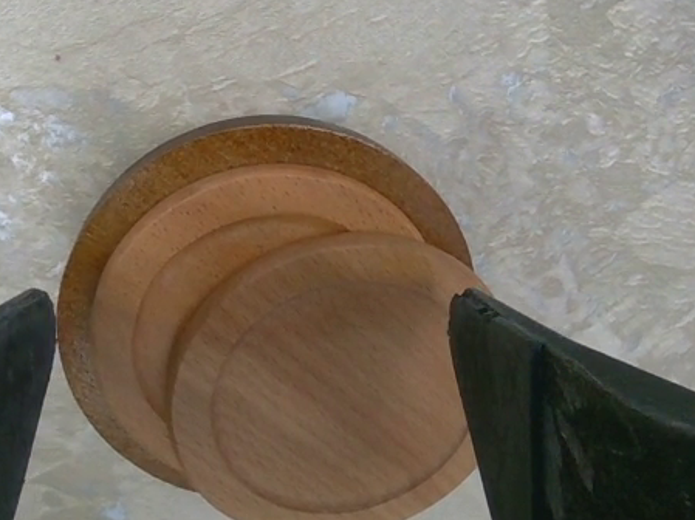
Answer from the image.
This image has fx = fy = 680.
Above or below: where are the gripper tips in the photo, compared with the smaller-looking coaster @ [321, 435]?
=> above
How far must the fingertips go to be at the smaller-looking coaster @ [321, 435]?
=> 4.1 centimetres
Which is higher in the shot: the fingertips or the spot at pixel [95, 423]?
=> the fingertips
